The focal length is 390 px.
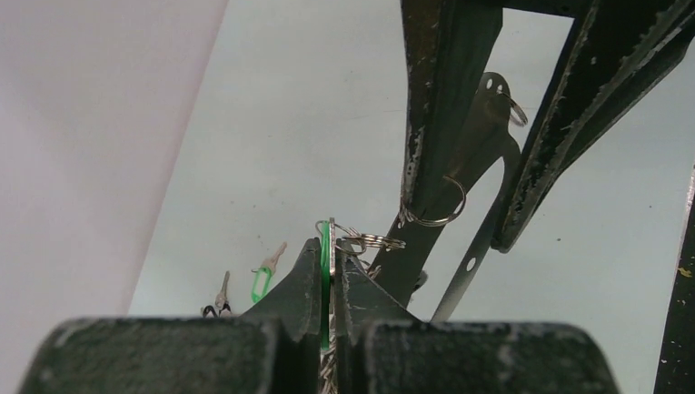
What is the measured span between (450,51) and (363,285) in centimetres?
6.3

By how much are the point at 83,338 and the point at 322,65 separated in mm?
543

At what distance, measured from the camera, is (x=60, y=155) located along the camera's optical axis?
0.565m

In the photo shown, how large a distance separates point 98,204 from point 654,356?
2.329ft

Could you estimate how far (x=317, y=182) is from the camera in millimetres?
493

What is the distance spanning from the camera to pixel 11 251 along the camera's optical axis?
533 mm

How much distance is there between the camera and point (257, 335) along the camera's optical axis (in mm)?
33

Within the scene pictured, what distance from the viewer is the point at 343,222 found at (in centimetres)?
45.4

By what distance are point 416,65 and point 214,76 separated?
668 millimetres

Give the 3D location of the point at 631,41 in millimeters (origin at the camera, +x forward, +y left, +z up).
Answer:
(77, -55, 30)

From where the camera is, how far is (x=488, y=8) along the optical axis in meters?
0.112

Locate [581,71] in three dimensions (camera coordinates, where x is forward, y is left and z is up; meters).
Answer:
(0.083, -0.049, 0.026)

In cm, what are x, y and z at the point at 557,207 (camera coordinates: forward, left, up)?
(33.3, -17.6, -0.9)

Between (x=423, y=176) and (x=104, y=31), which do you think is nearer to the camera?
(x=423, y=176)

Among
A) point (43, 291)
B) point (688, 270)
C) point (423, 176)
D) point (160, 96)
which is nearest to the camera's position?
point (423, 176)

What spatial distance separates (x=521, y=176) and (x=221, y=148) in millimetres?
589

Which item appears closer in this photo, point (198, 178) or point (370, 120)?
point (370, 120)

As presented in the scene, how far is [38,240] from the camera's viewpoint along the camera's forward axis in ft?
1.828

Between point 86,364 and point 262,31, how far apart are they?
0.689 metres

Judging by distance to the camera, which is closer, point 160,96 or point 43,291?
point 43,291

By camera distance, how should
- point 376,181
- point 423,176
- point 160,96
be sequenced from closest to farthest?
point 423,176 < point 376,181 < point 160,96

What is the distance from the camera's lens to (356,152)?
1.538ft

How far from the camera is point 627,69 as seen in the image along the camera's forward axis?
0.081m
